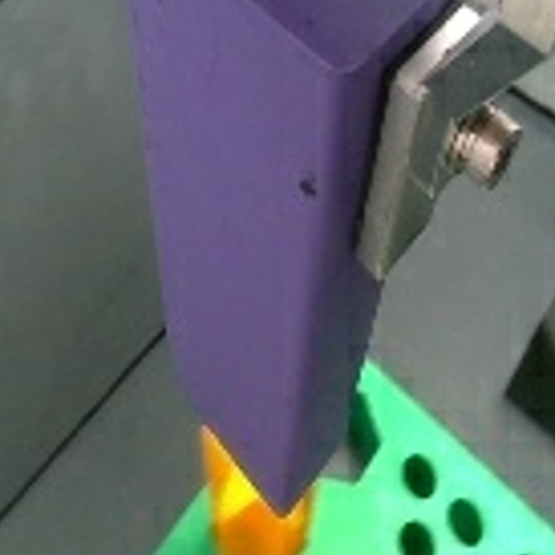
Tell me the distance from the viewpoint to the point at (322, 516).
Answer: 37.3 cm.
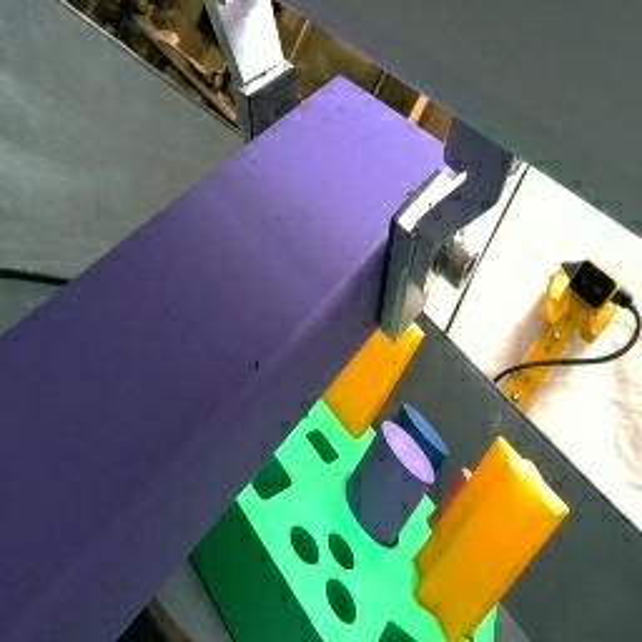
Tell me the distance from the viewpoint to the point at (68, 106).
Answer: 36.5 cm.
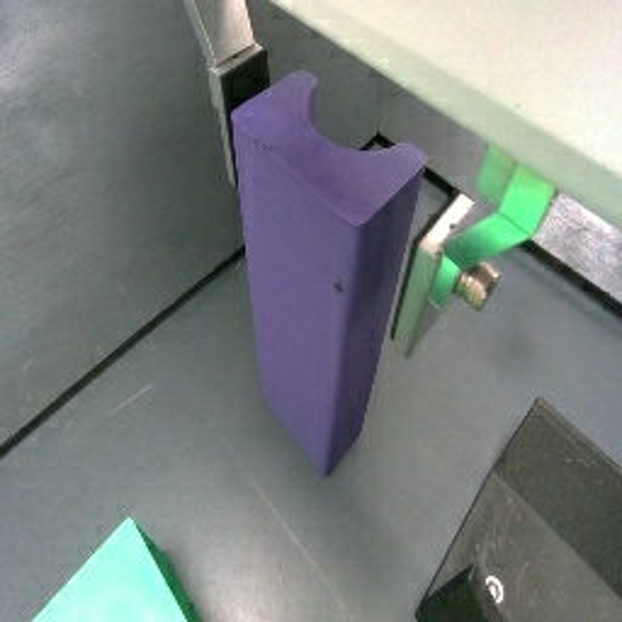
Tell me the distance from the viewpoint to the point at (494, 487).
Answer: 21.3 cm.
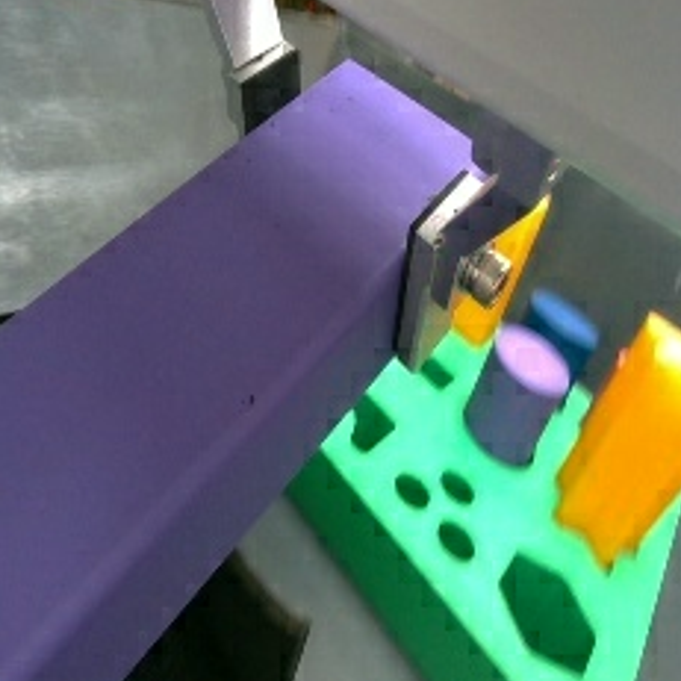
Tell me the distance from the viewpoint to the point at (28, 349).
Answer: 9.2 cm.
